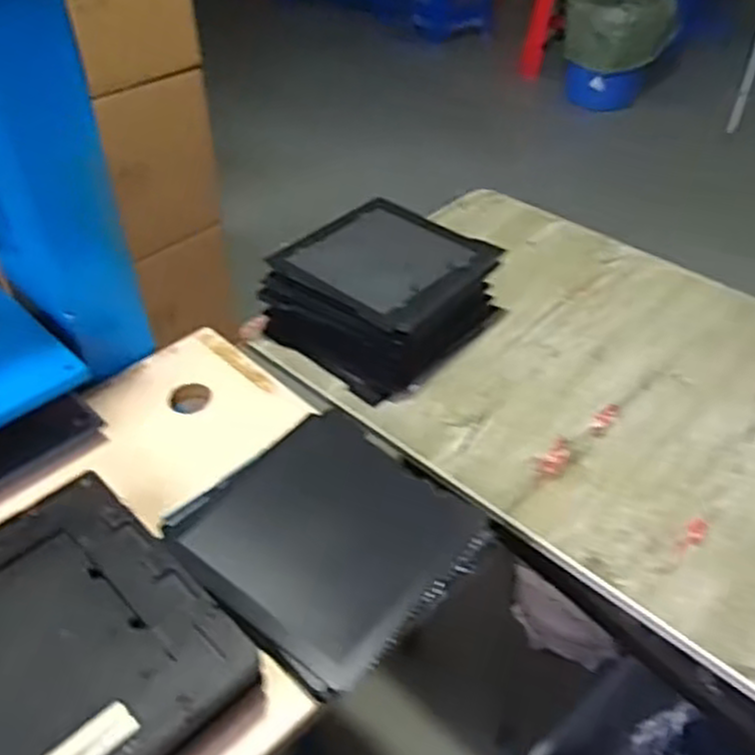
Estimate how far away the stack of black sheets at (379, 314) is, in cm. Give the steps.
Opposite edges: (294, 240), (457, 348)
True size ≈ 26.7 cm
Apparent size = √((457 − 294)² + (348 − 240)²) = 196 px
Focal length ≈ 780 px
Depth = focal length × true size ÷ apparent size = 780 × 26.7 ÷ 196 = 106.3 cm
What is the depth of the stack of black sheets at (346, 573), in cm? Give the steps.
Opposite edges: (239, 624), (402, 465)
True size ≈ 22.0 cm
Apparent size = √((402 − 239)² + (624 − 465)²) = 228 px
Depth = focal length × true size ÷ apparent size = 780 × 22.0 ÷ 228 = 75.3 cm
